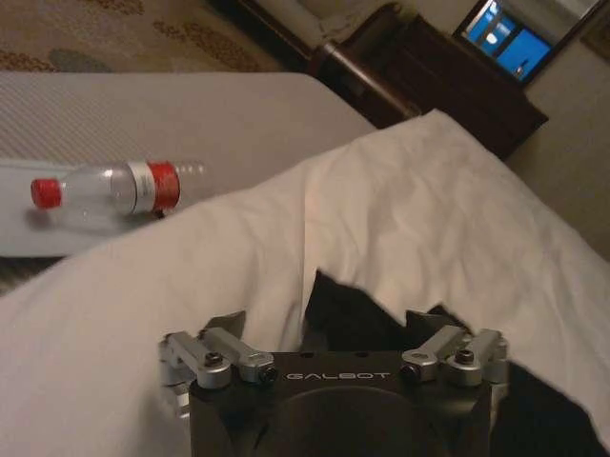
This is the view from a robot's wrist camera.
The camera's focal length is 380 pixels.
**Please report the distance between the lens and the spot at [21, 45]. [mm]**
approximately 1340 mm

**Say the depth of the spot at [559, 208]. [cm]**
approximately 306.7 cm

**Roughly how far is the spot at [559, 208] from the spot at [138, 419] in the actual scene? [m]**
approximately 3.618 m

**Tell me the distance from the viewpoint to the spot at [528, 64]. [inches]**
approximately 110.0 in

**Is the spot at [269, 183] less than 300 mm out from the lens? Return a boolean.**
false

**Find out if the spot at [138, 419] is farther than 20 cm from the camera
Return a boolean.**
false

